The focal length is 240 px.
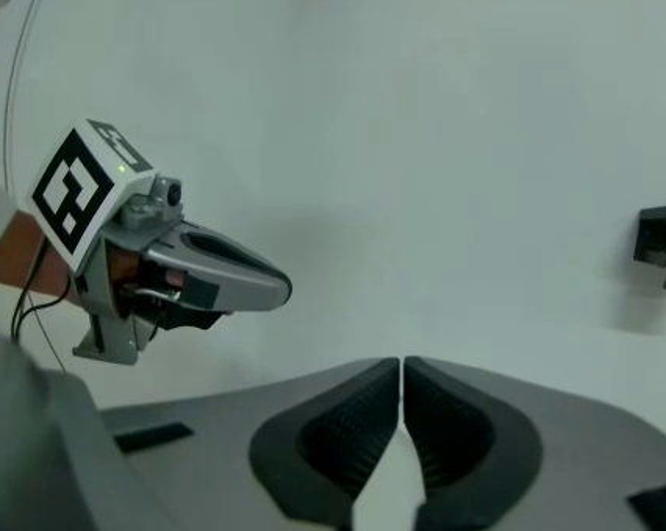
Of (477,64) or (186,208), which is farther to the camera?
(186,208)

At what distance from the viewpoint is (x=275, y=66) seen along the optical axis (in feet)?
2.33

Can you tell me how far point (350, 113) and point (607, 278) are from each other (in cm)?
71.5

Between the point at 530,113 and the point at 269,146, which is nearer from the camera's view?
the point at 530,113

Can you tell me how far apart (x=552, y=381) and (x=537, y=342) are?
0.345ft

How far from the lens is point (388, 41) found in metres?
0.46

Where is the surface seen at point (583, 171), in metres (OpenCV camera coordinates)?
(0.446, -0.170, 0.252)

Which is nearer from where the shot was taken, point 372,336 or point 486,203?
point 486,203

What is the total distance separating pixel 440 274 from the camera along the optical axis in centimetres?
47.1

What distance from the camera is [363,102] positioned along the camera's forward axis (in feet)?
1.75

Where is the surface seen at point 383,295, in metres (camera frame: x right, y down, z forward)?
(0.122, 0.076, 0.569)

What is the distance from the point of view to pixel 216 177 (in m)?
0.71

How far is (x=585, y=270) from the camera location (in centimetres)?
27.9

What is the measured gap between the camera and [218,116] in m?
0.65

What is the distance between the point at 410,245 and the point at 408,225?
0.05m

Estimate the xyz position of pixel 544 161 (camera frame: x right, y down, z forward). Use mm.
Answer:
(387, -195, 299)

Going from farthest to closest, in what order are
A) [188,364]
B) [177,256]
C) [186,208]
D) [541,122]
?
[188,364]
[186,208]
[541,122]
[177,256]

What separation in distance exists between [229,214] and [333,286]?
42.8cm

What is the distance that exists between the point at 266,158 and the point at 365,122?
1.338ft

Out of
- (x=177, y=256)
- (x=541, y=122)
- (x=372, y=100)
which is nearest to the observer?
(x=177, y=256)

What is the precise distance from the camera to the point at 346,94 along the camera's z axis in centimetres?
56.5

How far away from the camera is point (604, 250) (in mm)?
249

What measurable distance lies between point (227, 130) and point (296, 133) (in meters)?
0.22
